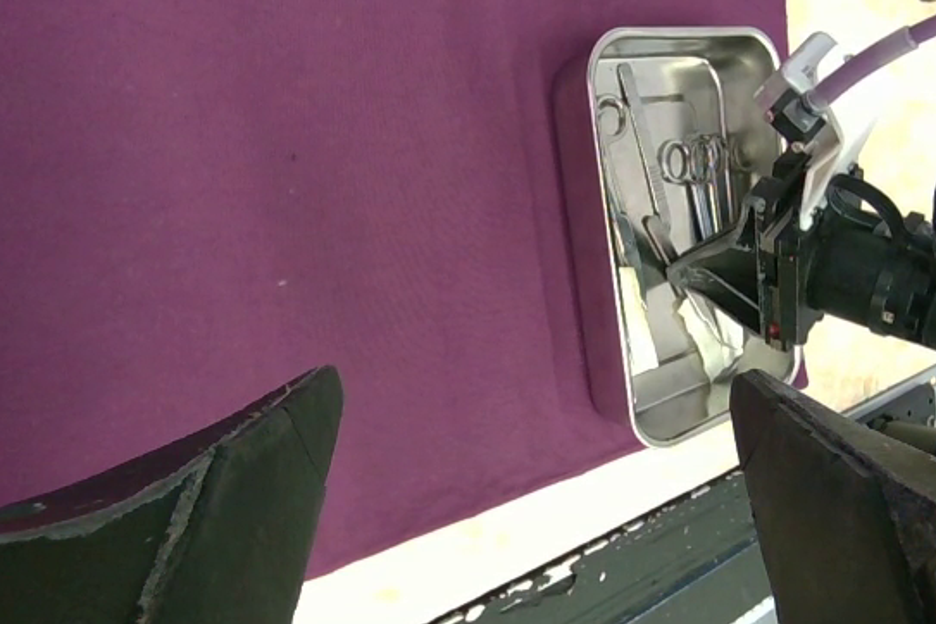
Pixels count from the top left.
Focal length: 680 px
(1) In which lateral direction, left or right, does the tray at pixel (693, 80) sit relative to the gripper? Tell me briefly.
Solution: With the gripper as reference, the tray at pixel (693, 80) sits to the right.
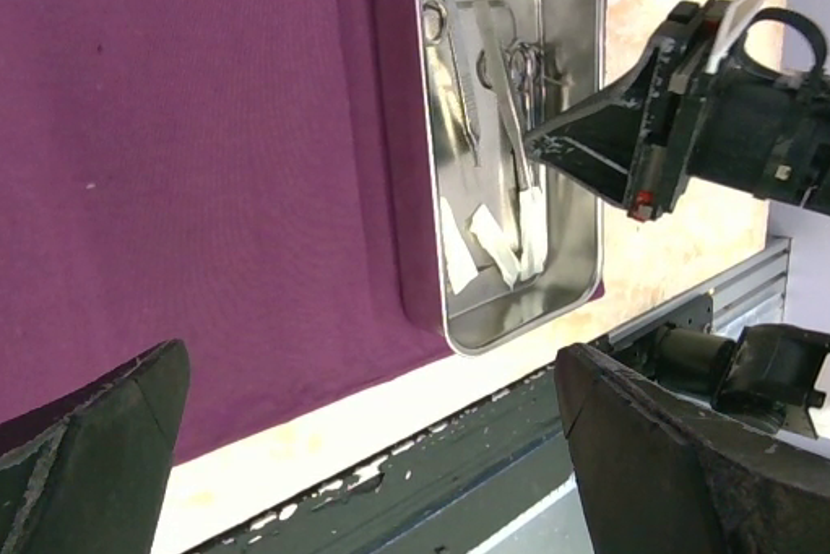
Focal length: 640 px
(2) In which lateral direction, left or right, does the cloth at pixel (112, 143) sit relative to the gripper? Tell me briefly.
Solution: With the gripper as reference, the cloth at pixel (112, 143) sits to the left.
